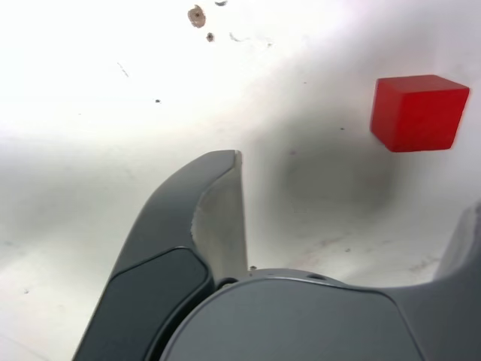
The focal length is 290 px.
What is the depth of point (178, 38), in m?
0.196
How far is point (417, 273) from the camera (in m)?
0.311
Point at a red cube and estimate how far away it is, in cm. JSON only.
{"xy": [418, 111], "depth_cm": 17.9}
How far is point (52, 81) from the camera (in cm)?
21.3
